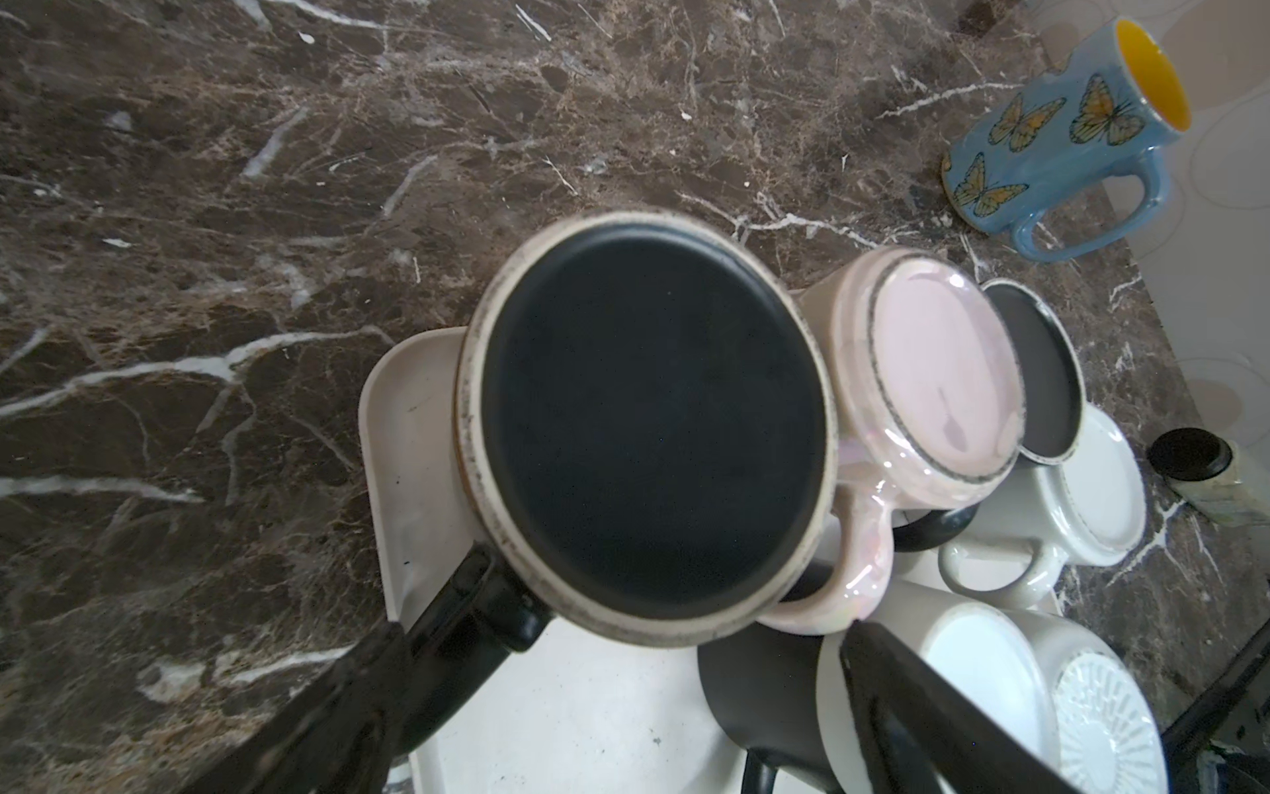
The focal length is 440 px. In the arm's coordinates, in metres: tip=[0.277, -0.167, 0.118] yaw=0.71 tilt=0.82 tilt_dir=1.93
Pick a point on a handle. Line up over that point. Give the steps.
Handle: pixel (1144, 167)
Where the gripper would land: (625, 655)
Gap right in the image ≈ 0.368 m
Gap up in the image ≈ 0.241 m
Image right, in the arm's axes = (cos(yaw), sin(yaw)) = (cos(0.71), sin(0.71)) = (0.758, 0.652)
Image up, in the arm's axes = (-sin(yaw), cos(yaw)) = (-0.652, 0.758)
Move = gap right × image right + gap up × image up = 0.368 × (0.758, 0.652) + 0.241 × (-0.652, 0.758) = (0.122, 0.423) m
Target = tip + move = (0.277, -0.167) + (0.122, 0.423) = (0.399, 0.256) m
Distance to move = √(0.122² + 0.423²) = 0.440 m
Lined up before the move (within 0.02 m)? 0.440 ≥ 0.02, so no
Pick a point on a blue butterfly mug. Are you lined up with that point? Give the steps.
Blue butterfly mug: pixel (1087, 125)
Where the gripper would land: (625, 655)
Gap right in the image ≈ 0.334 m
Gap up in the image ≈ 0.268 m
Image right, in the arm's axes = (cos(yaw), sin(yaw)) = (cos(0.71), sin(0.71)) = (0.758, 0.652)
Image up, in the arm's axes = (-sin(yaw), cos(yaw)) = (-0.652, 0.758)
Move = gap right × image right + gap up × image up = 0.334 × (0.758, 0.652) + 0.268 × (-0.652, 0.758) = (0.078, 0.421) m
Target = tip + move = (0.277, -0.167) + (0.078, 0.421) = (0.355, 0.254) m
Distance to move = √(0.078² + 0.421²) = 0.428 m
Lined up (within 0.02 m)? 0.428 ≥ 0.02, so no
